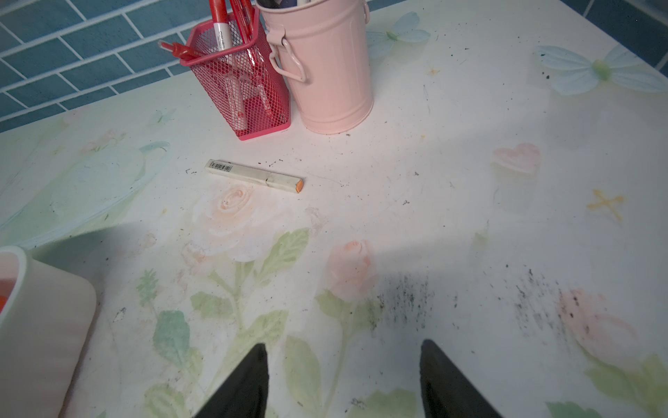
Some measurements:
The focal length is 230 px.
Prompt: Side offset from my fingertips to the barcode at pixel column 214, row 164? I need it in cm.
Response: Left by 15.1 cm

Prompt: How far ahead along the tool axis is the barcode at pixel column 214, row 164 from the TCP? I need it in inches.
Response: About 8.5 in

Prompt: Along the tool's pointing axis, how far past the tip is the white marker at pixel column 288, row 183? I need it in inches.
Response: About 6.7 in

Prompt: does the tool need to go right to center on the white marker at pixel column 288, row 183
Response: Nope

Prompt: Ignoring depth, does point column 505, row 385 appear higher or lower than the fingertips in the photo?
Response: Lower

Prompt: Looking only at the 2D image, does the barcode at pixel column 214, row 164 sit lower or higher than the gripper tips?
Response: Higher

